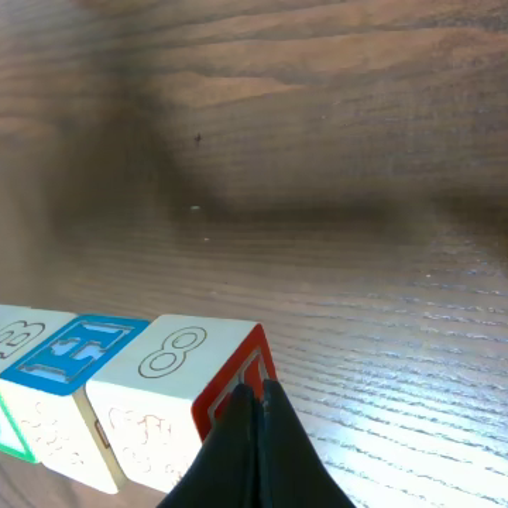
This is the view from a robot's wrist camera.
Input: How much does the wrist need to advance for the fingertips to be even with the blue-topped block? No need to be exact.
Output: 19 mm
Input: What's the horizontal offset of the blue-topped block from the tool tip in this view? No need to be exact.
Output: 45 mm left
